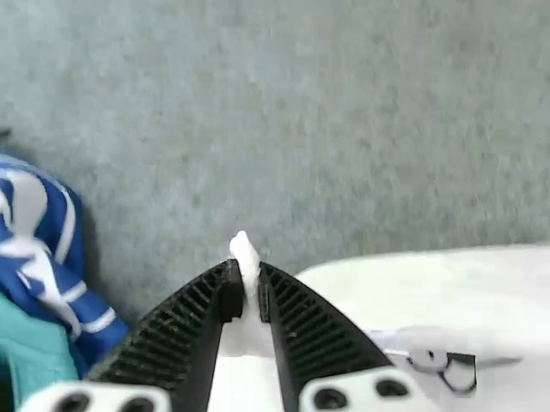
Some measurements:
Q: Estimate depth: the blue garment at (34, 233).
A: 7.8 inches
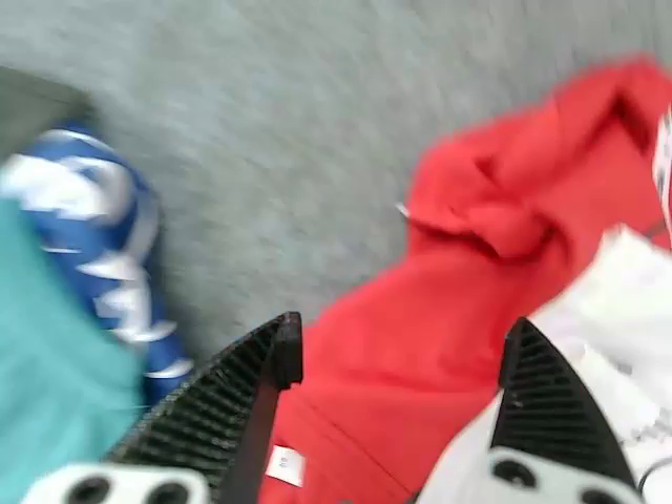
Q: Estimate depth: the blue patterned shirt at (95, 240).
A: 7.7 inches
